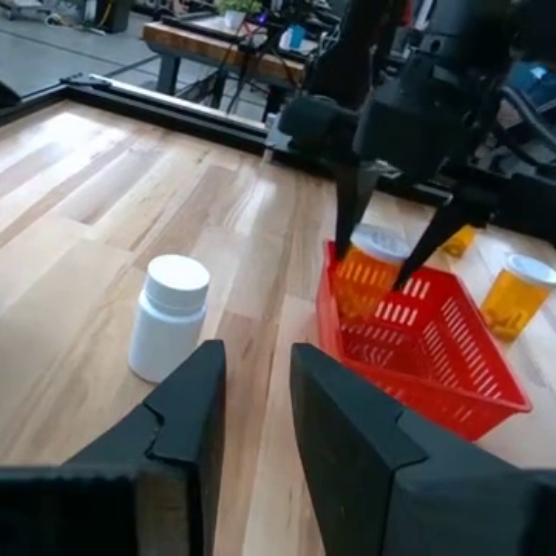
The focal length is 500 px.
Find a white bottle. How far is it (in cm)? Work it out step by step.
Position in the image: (175, 288)
Endpoints: (137, 313), (201, 325)
Size in the image = √((201 − 137)² + (325 − 313)²) = 65 px
Actual size ≈ 3.6 cm
Distance = focal length × actual size / size in the image = 500 × 3.6 / 65 = 27.7 cm
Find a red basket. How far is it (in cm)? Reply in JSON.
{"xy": [422, 349], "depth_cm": 38.9}
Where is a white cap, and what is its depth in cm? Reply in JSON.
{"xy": [521, 264], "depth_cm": 42.5}
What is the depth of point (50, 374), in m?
0.290
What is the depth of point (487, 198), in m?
0.299
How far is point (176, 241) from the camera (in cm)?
45.3
